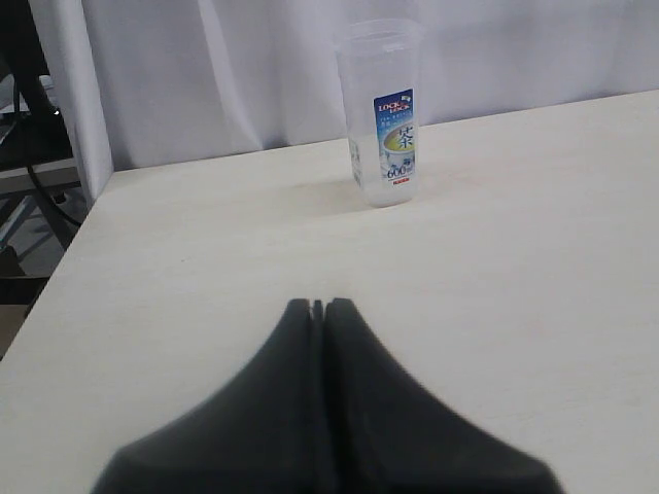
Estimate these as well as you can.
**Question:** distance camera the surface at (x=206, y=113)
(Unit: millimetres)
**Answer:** 641 millimetres

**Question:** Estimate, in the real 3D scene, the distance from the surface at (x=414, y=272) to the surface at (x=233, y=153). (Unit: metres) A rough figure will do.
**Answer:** 0.35 metres

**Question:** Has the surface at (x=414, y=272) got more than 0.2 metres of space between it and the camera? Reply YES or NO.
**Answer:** YES

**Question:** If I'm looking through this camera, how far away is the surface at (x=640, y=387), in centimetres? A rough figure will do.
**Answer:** 31 centimetres

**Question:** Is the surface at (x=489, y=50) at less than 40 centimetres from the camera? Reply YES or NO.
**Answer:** NO

